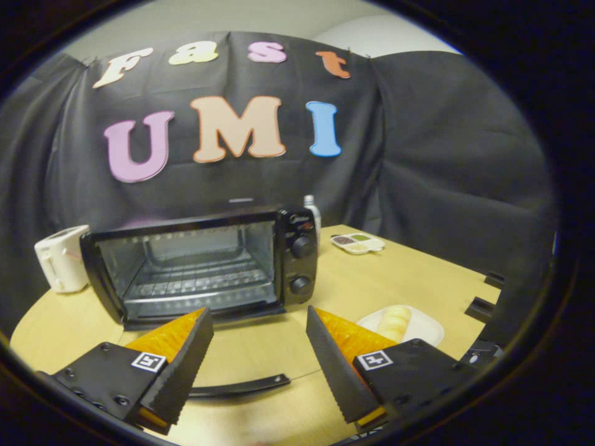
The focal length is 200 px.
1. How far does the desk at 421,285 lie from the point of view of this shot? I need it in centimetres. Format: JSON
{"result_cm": 39.1}
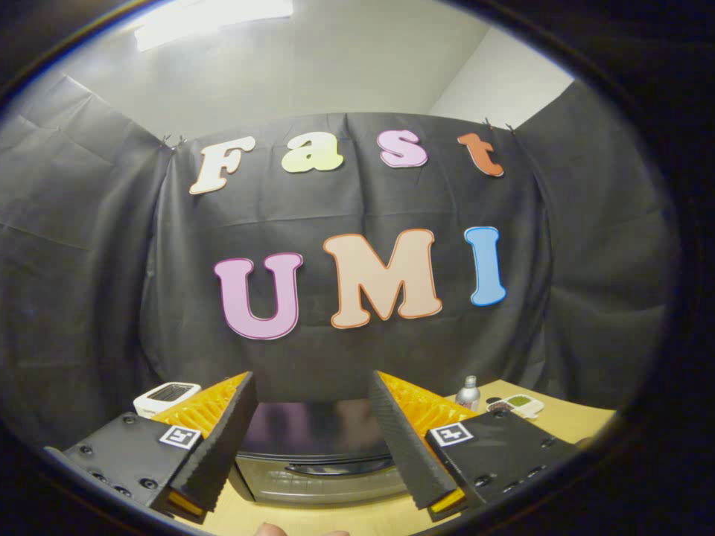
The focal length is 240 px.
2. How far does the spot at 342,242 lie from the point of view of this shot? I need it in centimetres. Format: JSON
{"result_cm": 71.8}
